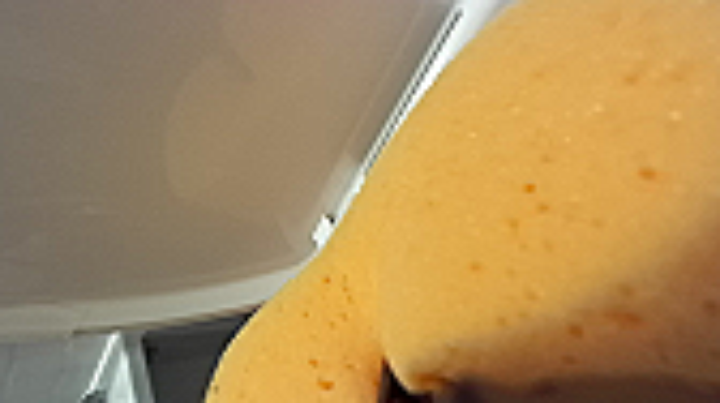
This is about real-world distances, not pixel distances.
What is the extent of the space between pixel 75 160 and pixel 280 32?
0.360 ft

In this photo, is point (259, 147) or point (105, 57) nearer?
point (105, 57)

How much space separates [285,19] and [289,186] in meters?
0.090

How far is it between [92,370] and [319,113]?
0.870 m

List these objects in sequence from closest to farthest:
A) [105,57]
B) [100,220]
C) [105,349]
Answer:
[105,57], [100,220], [105,349]

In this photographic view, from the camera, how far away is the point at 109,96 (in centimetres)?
15.8

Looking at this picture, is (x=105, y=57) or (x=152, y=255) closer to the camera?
(x=105, y=57)

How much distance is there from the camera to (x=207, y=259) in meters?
0.228

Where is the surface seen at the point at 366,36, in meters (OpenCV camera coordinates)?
(0.008, -0.082, 0.181)

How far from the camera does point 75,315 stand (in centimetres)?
20.4

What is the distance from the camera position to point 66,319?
0.201m

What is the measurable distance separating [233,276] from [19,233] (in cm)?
11.0

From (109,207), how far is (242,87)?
0.091 metres

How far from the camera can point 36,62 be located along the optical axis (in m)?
0.143

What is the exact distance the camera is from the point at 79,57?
0.482 feet

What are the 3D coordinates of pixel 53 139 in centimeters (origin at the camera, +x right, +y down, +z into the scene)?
(-12.8, -2.8, 16.0)

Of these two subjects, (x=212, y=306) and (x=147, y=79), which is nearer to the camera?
(x=147, y=79)

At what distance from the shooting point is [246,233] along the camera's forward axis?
0.229 m

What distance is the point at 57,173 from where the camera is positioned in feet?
0.554

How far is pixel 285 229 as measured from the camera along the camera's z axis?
0.237 meters

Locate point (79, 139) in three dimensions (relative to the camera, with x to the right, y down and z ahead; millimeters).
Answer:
(-119, -29, 164)

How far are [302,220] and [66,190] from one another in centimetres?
12.2

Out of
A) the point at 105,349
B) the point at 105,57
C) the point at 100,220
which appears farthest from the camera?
the point at 105,349
